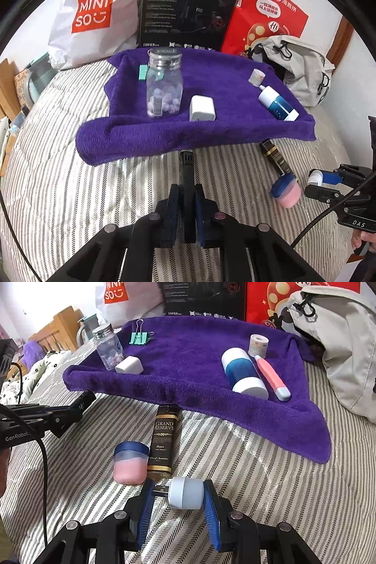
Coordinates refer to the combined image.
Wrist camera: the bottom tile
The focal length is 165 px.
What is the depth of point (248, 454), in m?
0.14
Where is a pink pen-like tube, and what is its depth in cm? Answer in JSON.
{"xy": [271, 379], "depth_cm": 16.7}
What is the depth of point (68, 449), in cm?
18.0
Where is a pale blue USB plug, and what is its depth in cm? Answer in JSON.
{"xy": [185, 493], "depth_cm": 10.5}
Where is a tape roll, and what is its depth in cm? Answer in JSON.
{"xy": [259, 345], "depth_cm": 18.8}
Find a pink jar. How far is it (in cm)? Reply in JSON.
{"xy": [130, 463], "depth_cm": 13.4}
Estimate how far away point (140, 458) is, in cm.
13.6
